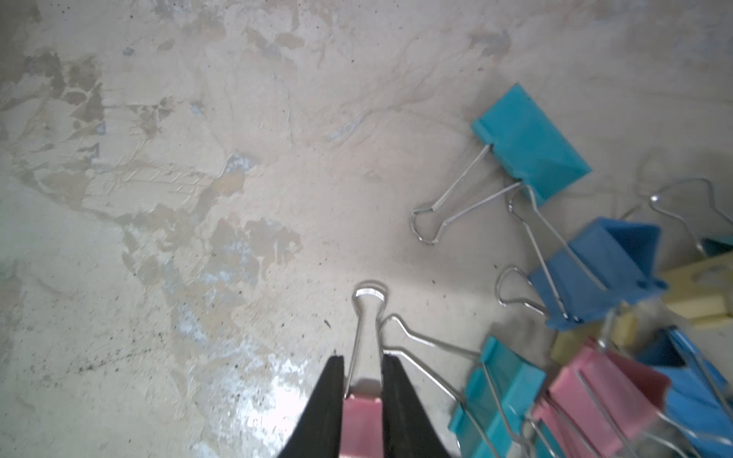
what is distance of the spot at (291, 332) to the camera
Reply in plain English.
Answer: It's 15.5cm away.
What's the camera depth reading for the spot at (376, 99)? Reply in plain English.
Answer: The camera is 15.2cm from the spot at (376, 99).
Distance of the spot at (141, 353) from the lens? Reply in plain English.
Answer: I'd say 17.1cm.
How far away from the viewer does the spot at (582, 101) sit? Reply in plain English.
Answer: Close to 13.4cm.
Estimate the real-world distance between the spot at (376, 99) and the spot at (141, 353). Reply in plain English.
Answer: It's about 21.6cm.
